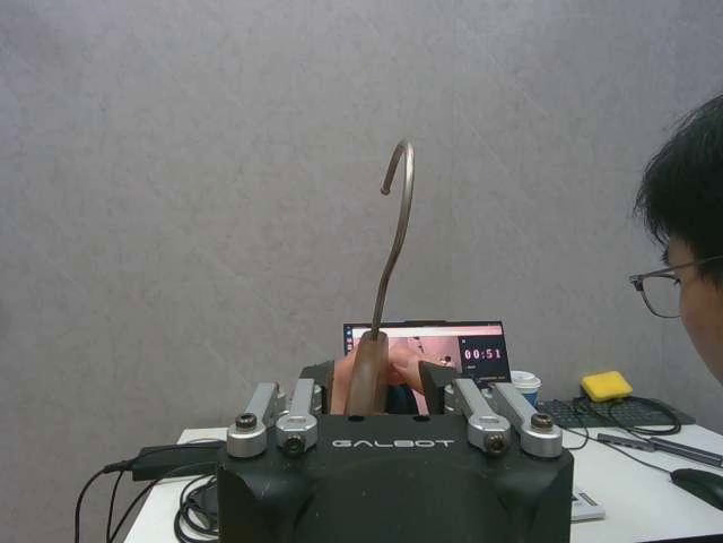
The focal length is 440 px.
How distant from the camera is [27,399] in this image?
92.8 centimetres

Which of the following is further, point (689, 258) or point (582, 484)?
point (582, 484)

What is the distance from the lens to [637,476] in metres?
0.782

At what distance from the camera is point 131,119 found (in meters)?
0.938

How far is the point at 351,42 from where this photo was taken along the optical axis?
100.7cm

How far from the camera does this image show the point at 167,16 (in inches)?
36.99

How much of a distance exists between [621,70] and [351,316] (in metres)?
0.927

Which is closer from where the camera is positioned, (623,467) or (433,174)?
(623,467)

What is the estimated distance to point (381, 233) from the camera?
1.040 meters

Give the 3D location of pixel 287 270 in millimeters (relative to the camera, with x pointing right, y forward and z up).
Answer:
(-158, 1008, 8)

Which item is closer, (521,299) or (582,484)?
(582,484)

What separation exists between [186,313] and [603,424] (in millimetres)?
972

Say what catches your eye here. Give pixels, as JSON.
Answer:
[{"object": "hanger", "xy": [367, 379]}]

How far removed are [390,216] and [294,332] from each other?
347mm

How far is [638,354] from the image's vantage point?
1172 millimetres

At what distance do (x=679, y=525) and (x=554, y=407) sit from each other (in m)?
0.450

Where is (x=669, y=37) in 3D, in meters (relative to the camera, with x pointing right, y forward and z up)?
(0.805, 1.137, 0.611)

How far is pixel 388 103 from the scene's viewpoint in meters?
1.027
